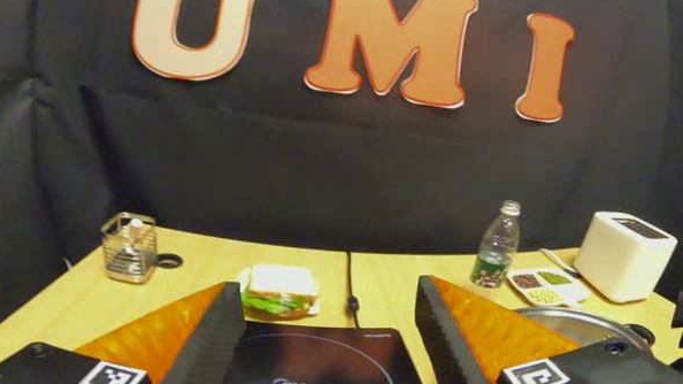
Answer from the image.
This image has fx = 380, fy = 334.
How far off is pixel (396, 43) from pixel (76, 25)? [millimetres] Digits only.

759

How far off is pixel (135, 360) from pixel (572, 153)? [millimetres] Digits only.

932

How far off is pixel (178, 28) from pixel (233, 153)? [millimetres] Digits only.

343

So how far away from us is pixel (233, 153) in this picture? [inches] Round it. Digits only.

31

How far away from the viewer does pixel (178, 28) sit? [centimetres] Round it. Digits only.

67

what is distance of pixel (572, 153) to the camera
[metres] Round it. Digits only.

0.77

